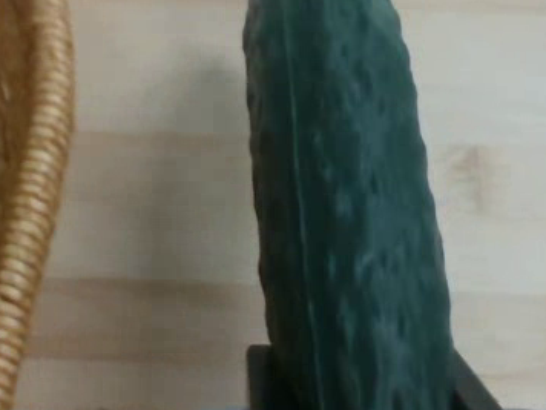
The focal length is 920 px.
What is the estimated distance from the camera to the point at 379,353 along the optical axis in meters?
0.15

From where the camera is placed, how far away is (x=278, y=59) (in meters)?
0.17

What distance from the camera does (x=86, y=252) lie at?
265mm

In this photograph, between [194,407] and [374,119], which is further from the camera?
[194,407]

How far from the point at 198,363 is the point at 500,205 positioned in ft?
0.34

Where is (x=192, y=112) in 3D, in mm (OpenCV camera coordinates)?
(-25, -29, 286)

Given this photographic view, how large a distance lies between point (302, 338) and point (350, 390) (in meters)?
0.01

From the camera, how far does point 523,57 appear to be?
0.996ft

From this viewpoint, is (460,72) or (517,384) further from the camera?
(460,72)

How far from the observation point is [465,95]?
0.973 ft

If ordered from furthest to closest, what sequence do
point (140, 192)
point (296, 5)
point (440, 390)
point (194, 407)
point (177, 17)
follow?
point (177, 17)
point (140, 192)
point (194, 407)
point (296, 5)
point (440, 390)

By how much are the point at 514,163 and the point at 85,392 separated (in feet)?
0.47

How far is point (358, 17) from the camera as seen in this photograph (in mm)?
173

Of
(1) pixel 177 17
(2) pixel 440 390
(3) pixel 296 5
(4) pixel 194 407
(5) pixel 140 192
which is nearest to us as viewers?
(2) pixel 440 390

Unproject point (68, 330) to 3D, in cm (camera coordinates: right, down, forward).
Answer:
(-5.7, 3.5, 25.6)

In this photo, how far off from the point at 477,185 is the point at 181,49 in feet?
0.33

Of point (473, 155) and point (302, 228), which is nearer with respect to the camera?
point (302, 228)

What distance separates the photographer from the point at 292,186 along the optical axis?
0.16 metres

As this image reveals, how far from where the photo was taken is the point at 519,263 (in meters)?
0.28

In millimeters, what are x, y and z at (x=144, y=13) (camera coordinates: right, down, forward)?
(-41, -62, 298)

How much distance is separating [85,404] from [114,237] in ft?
0.16

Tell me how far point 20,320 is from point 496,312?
0.473 ft

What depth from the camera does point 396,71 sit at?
171 mm
